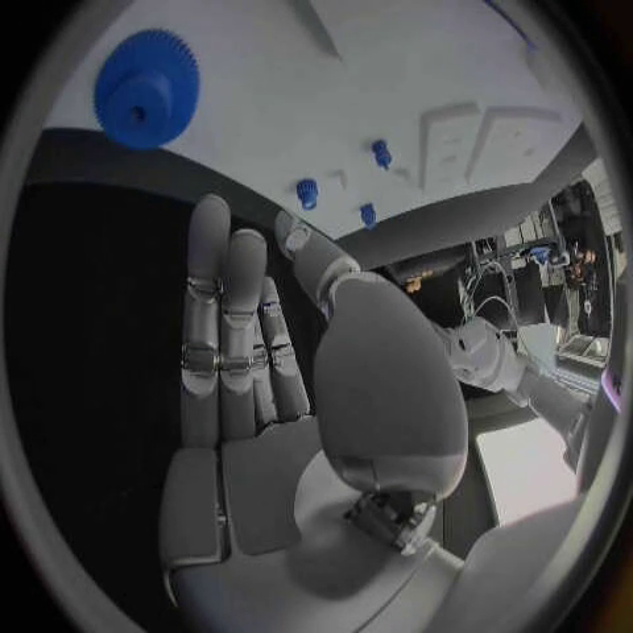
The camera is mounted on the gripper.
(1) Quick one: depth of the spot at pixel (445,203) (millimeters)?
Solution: 237 mm
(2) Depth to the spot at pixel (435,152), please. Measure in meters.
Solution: 0.117 m
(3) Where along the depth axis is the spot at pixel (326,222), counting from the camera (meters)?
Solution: 0.256 m
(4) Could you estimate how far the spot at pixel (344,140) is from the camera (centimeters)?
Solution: 11.7 cm
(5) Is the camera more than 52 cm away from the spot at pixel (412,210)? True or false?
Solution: False
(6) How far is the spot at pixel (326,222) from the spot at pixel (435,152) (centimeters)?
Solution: 16.9 cm
